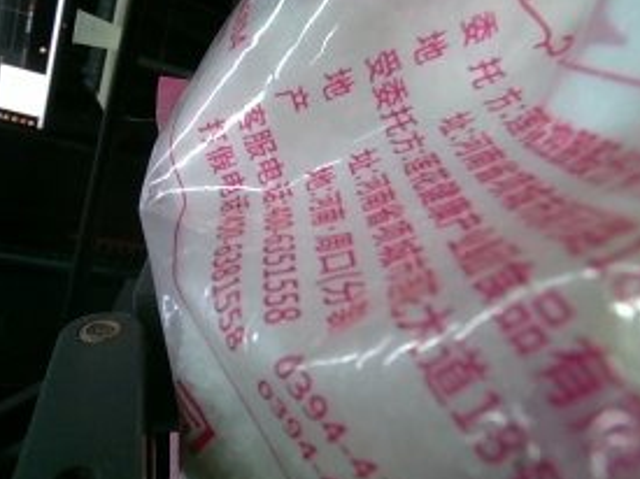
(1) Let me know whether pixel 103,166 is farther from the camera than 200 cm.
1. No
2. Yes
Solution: 1.
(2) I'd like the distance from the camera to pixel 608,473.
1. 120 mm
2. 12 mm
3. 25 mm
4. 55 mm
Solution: 4.
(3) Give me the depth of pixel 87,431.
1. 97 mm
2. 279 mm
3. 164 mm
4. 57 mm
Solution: 4.
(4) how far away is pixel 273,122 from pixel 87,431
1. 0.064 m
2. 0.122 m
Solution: 1.
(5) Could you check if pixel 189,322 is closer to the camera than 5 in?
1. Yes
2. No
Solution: 1.
